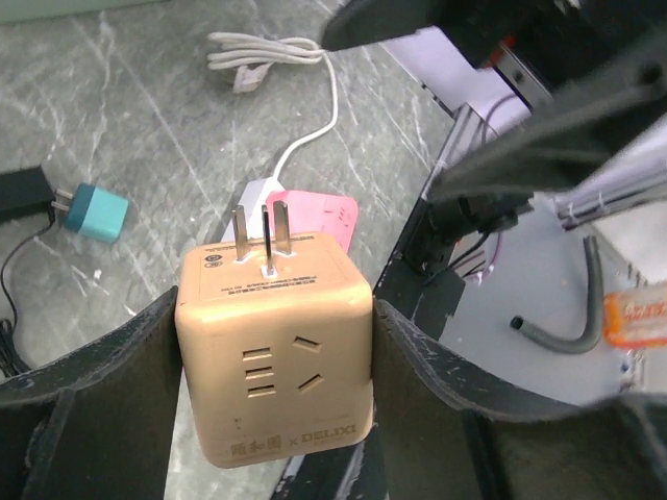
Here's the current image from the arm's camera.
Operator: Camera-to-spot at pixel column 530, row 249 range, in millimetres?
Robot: The spot at pixel column 530, row 249 sits 799 mm from the camera.
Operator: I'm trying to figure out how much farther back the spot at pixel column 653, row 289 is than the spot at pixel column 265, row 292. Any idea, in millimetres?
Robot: From the camera, the spot at pixel column 653, row 289 is more distant than the spot at pixel column 265, row 292 by 664 mm.
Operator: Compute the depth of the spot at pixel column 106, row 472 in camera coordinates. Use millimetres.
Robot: The image puts the spot at pixel column 106, row 472 at a depth of 73 mm.
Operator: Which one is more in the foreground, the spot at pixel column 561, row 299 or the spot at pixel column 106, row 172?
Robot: The spot at pixel column 561, row 299 and the spot at pixel column 106, row 172 differ in depth, and the closer of them is the spot at pixel column 106, row 172.
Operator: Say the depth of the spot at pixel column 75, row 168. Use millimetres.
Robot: Along the camera's viewing axis, the spot at pixel column 75, row 168 is 415 mm out.
